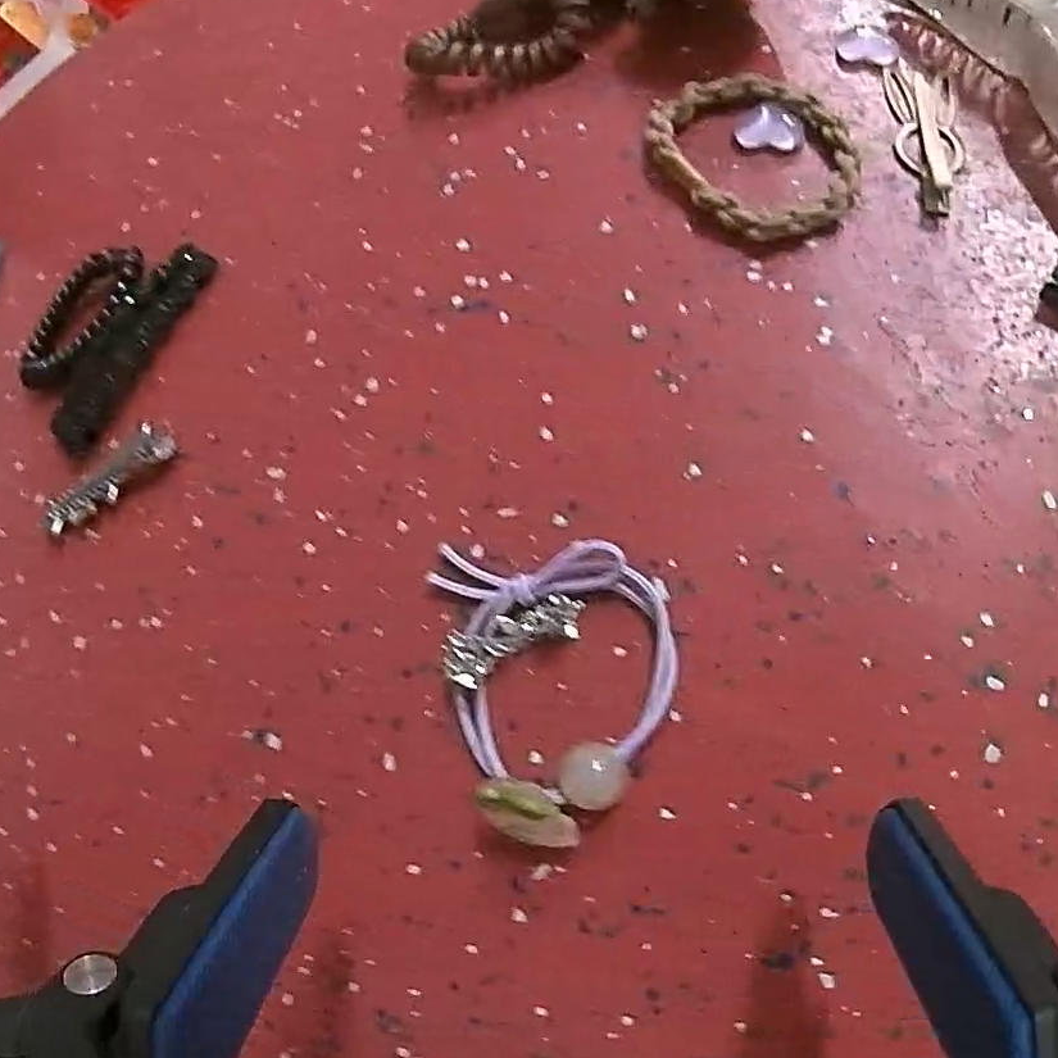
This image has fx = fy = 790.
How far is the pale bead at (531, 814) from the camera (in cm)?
15.4
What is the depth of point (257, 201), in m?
0.22
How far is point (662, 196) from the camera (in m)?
0.18
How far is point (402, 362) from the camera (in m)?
0.19
